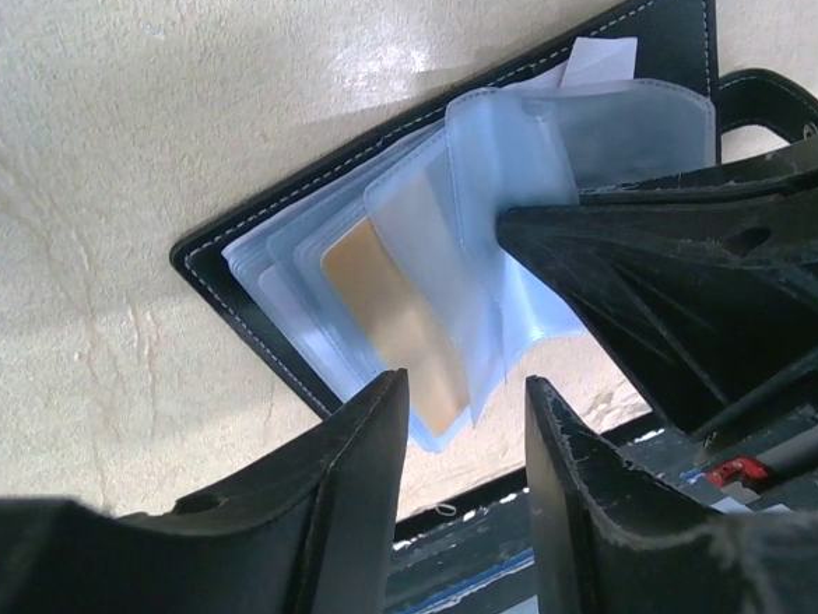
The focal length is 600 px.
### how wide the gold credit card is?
0.019 m

